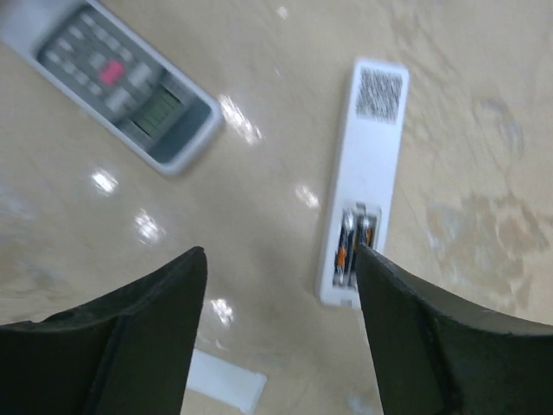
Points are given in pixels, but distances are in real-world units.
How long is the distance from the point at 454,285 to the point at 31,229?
27.4cm

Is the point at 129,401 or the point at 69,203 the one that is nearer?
the point at 129,401

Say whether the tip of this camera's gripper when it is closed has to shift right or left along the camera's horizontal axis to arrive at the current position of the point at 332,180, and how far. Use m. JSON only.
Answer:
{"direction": "right", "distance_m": 0.032}

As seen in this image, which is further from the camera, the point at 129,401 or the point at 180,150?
the point at 180,150

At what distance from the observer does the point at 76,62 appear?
0.192m

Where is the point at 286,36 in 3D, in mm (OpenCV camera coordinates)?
(2, -114, 220)

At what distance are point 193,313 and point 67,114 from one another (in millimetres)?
161

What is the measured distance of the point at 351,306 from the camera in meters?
0.221

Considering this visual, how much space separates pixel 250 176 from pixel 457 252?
0.484ft

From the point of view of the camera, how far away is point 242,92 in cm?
21.7

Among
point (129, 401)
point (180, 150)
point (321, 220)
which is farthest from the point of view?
point (321, 220)

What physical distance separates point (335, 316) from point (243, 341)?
0.202ft

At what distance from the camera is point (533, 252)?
23.2cm

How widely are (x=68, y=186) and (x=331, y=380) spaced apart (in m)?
0.207

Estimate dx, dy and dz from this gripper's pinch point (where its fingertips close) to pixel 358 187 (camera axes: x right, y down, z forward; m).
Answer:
(0.046, -0.033, 0.052)

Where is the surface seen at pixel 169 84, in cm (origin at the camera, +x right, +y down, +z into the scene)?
(-6.6, -7.5, 19.7)

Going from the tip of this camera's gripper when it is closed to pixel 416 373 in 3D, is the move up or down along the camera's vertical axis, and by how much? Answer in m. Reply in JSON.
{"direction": "down", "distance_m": 0.021}

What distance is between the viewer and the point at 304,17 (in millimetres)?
221

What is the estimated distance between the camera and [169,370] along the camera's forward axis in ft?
0.338

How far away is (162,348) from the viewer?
9.7 centimetres

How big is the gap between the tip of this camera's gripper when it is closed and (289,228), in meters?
0.070

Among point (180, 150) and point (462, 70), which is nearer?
point (180, 150)

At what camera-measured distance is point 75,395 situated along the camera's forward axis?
61 mm

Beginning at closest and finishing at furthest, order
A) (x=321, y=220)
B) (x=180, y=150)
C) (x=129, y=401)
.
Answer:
1. (x=129, y=401)
2. (x=180, y=150)
3. (x=321, y=220)

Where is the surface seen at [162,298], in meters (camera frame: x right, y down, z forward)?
(-0.034, 0.024, 0.096)

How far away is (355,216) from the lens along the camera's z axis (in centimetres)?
20.1

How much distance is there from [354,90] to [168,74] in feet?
0.360
